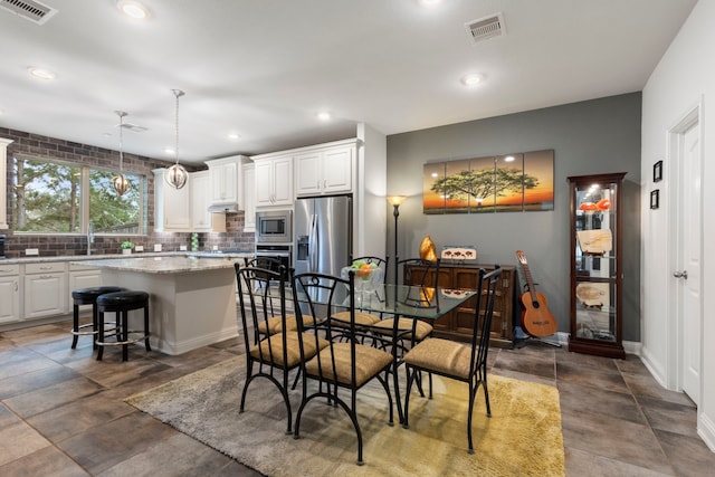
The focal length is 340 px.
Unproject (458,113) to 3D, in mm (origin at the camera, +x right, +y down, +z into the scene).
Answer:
(1203, -1489, 4102)

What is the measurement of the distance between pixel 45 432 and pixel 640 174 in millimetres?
5293

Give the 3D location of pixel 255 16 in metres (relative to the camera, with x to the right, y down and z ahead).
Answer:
(-0.69, -1.50, 2.33)

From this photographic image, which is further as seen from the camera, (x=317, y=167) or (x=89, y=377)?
(x=317, y=167)

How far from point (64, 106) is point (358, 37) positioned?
11.7 feet

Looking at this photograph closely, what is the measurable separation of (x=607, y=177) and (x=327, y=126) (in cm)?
327

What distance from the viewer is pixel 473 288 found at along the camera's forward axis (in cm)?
384

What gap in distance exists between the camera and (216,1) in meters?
2.19

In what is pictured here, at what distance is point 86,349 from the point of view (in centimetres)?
357

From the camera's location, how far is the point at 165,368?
3080mm

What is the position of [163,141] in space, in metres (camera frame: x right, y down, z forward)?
(-2.97, -1.49, 5.28)

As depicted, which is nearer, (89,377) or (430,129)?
(89,377)

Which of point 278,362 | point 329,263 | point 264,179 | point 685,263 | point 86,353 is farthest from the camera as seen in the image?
point 264,179

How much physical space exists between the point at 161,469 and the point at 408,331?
5.59 feet

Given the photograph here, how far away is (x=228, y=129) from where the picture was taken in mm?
4734

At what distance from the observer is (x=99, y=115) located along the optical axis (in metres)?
4.17

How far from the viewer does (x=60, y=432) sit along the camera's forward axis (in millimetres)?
2057

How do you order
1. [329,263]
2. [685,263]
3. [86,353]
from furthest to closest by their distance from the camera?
[329,263]
[86,353]
[685,263]

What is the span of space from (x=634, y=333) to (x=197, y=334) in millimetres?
4507

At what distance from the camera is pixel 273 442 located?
77.0 inches

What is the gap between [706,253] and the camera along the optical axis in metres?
2.07

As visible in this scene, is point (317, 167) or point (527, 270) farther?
point (317, 167)

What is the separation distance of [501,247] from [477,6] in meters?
2.69
